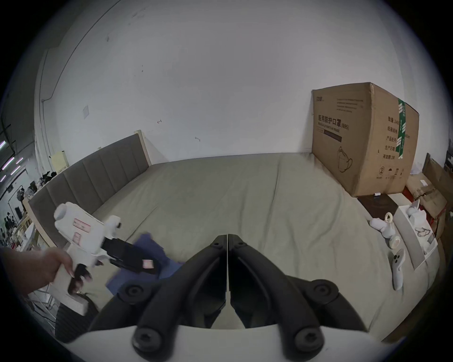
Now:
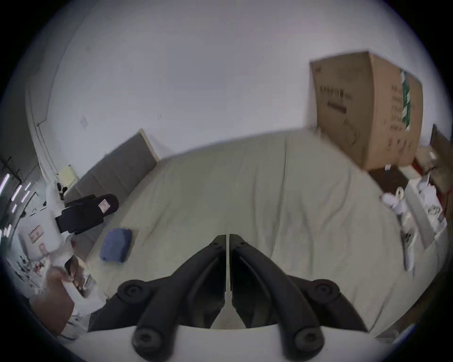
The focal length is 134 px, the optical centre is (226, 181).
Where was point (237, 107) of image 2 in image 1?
[236, 125]
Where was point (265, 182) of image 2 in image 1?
[255, 199]
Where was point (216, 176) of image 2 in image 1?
[207, 188]
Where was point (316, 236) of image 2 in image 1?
[302, 255]
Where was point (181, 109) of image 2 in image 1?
[182, 118]
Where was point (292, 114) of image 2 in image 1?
[288, 138]
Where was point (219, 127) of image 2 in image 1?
[215, 142]
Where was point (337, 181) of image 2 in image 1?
[326, 204]
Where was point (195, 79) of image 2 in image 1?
[201, 90]
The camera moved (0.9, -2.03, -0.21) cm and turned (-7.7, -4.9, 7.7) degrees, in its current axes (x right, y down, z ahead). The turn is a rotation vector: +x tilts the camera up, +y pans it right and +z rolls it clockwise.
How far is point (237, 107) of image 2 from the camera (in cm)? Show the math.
In image 1: (236, 125)
Lens distortion: too large to triangulate
Estimated depth ~ 88.6 cm
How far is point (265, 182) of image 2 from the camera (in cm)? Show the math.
In image 1: (255, 199)
Lens distortion: small
With the camera's turn undone = (255, 199) rotated by (7.7, 4.9, -7.7) degrees = (268, 176)
Shift in y = 176 - 182 = -6 px, too small to triangulate
Estimated depth ~ 53.1 cm
